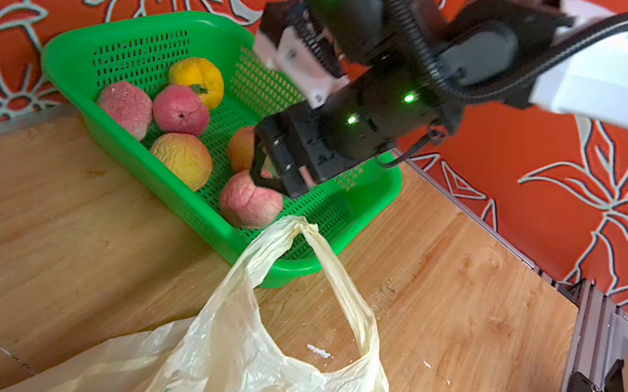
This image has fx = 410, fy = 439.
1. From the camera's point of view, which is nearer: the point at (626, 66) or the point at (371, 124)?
The point at (626, 66)
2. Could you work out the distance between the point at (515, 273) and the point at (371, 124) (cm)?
45.3 centimetres
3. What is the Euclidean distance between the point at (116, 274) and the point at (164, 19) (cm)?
31.4 centimetres
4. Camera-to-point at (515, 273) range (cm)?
63.7 centimetres
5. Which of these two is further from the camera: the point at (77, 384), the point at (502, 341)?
The point at (502, 341)
